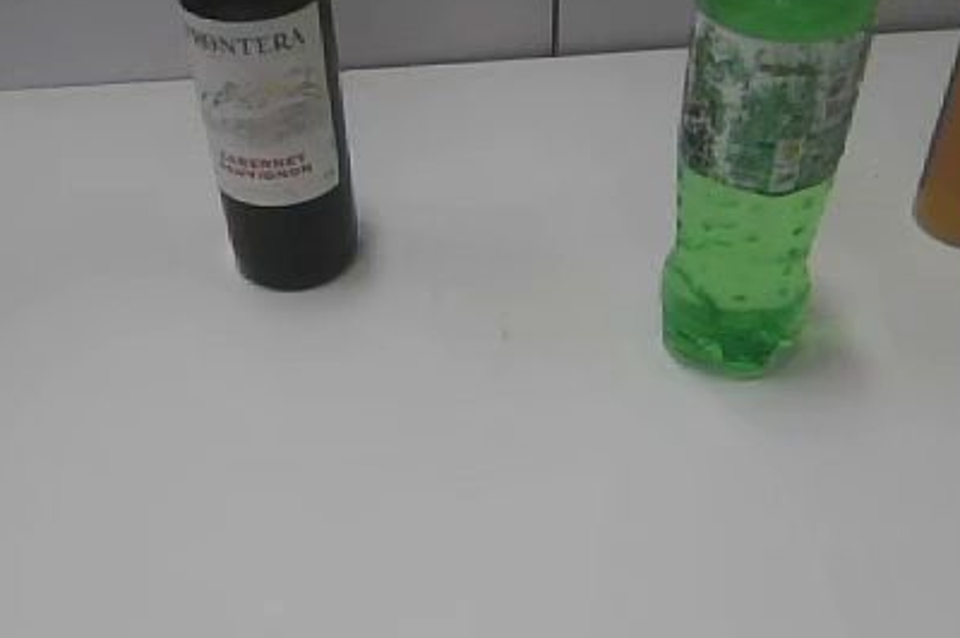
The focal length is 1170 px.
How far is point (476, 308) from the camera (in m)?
0.548
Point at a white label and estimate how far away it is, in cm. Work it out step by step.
Pixel: (267, 99)
Endpoints: (253, 23), (277, 204)
Apparent size = √((277 − 253)² + (204 − 23)²) = 183 px
Real size ≈ 8.0 cm
Depth = focal length × real size ÷ apparent size = 1170 × 8.0 ÷ 183 = 51.1 cm
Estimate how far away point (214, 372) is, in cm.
51.7
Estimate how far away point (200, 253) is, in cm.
57.8
